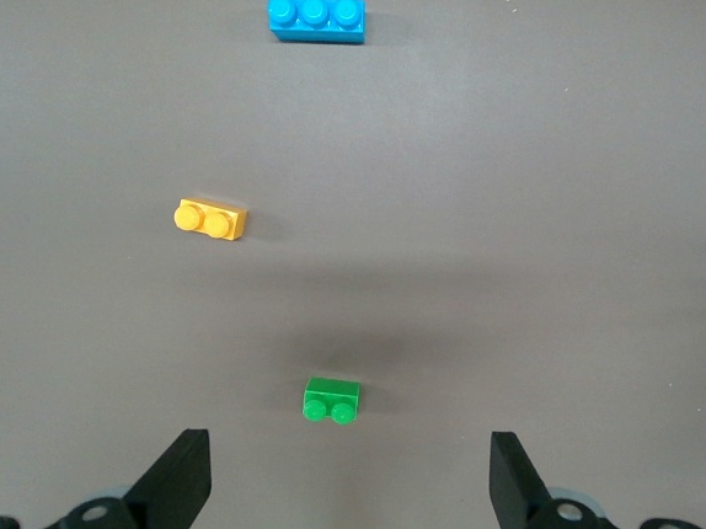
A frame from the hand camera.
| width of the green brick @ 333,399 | 0.062 meters |
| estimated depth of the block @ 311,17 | 0.461 meters |
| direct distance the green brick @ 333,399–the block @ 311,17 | 0.407 meters |
